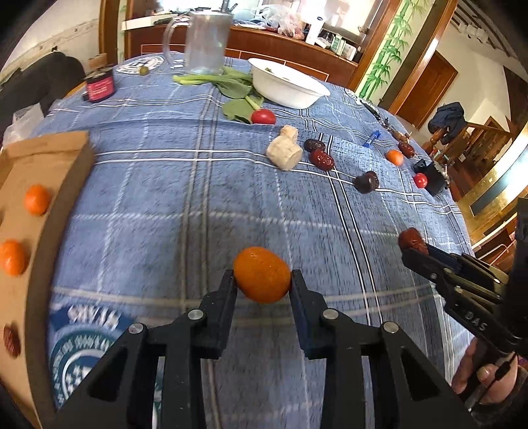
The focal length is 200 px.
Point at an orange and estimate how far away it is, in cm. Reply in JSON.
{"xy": [263, 276], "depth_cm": 10.2}
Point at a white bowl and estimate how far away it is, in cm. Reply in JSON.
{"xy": [283, 85], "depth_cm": 25.2}
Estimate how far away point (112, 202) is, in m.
0.145
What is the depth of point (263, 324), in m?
0.130
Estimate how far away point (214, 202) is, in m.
0.172
